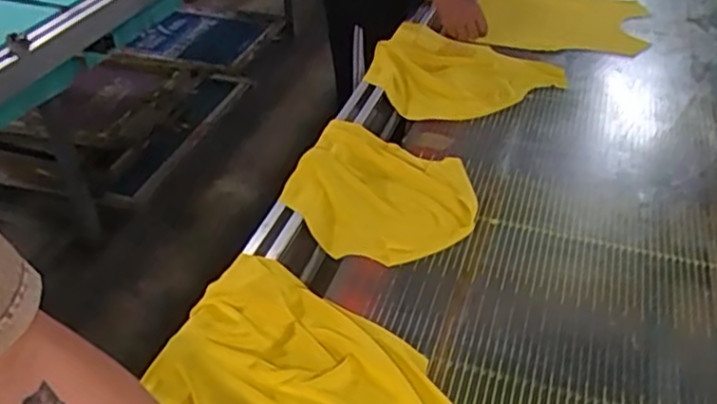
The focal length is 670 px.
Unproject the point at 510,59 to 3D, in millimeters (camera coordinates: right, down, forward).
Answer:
(337, -316, 1470)

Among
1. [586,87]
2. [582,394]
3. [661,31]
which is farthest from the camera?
[661,31]

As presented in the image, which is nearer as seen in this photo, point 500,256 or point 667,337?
point 667,337

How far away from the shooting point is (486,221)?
100.1cm

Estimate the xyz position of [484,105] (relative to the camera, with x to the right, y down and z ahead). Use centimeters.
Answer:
(24.6, -18.9, 129.2)

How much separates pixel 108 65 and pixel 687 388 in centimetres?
220.8

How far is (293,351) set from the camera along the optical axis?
81.5cm

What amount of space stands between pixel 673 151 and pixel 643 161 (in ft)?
0.228

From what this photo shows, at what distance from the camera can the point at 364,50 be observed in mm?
1675

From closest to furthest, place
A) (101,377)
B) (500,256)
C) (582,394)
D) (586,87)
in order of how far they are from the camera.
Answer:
(101,377)
(582,394)
(500,256)
(586,87)

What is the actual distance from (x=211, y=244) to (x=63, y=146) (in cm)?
55.1

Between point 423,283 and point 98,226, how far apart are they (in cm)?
150.9

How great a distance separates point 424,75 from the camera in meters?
1.343

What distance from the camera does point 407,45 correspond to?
148.3cm

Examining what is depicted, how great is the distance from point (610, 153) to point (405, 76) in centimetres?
42.8

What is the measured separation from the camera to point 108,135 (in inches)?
79.02

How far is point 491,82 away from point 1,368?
1.085 metres

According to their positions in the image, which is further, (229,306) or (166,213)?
(166,213)

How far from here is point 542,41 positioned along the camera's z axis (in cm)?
199.3

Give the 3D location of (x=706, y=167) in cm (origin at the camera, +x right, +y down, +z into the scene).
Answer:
(59.1, -5.8, 111.4)

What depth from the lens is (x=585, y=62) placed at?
1.462 m

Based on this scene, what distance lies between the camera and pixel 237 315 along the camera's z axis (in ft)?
2.701

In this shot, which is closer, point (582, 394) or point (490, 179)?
point (582, 394)
